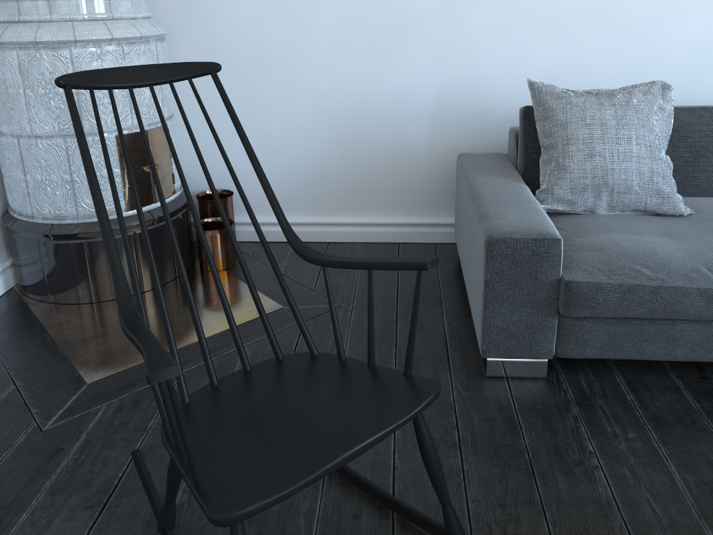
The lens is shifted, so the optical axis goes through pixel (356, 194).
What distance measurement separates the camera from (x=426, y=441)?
1.25 meters

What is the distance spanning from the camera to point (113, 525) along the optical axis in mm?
1409

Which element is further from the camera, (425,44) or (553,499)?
(425,44)

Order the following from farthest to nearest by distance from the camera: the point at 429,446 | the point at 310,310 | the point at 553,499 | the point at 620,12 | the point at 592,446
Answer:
the point at 620,12
the point at 310,310
the point at 592,446
the point at 553,499
the point at 429,446

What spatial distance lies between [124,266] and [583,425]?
5.83 feet

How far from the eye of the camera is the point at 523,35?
8.85 ft

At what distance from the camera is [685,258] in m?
1.85

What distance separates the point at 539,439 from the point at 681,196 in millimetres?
1074

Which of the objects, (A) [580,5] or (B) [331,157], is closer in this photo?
(A) [580,5]

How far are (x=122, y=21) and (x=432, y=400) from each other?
1.86 m

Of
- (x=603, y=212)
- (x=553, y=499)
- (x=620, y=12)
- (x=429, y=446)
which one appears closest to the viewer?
(x=429, y=446)

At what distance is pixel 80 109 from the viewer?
227cm

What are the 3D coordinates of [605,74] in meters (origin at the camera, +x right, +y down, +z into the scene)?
(1.10, -0.53, 2.72)

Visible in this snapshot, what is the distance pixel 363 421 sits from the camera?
1.14 m

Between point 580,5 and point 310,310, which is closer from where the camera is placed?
point 310,310

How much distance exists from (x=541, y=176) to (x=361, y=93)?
957 mm

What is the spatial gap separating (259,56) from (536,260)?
1635mm

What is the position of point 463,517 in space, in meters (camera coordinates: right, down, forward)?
(0.25, 0.74, 1.41)

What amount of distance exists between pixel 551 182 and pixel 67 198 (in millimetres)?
1816

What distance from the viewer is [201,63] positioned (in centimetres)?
151

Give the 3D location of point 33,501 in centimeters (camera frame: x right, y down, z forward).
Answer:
(-78, 74, 148)

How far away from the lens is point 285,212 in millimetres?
3029

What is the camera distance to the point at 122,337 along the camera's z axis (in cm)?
220
